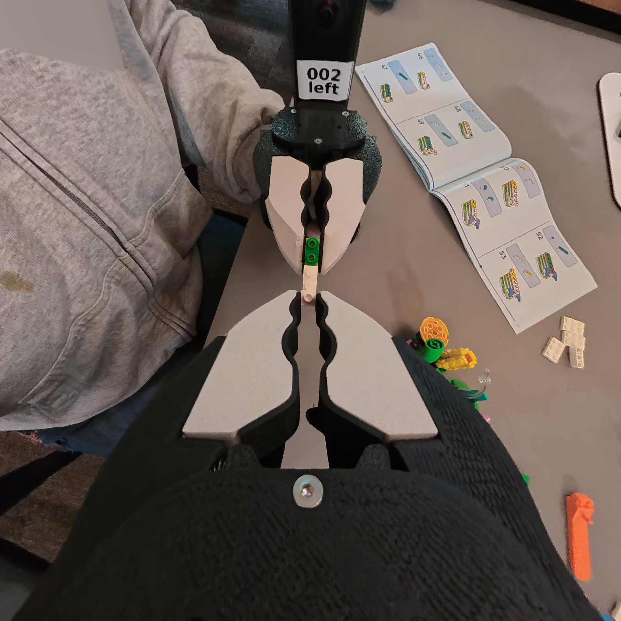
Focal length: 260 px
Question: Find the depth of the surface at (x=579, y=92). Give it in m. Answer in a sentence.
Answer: Measured from the camera, the surface at (x=579, y=92) is 0.365 m away.

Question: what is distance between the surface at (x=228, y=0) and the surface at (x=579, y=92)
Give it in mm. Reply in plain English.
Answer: Straight-line distance, the surface at (x=228, y=0) to the surface at (x=579, y=92): 1673 mm.

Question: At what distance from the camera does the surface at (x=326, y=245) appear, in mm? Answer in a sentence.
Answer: The z-distance from the camera to the surface at (x=326, y=245) is 154 mm.

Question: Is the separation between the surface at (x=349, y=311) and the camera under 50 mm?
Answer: Nope

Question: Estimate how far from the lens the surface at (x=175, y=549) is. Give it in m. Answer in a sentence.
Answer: From where the picture was taken, the surface at (x=175, y=549) is about 0.043 m away.

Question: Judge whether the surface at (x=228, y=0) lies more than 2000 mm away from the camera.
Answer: Nope

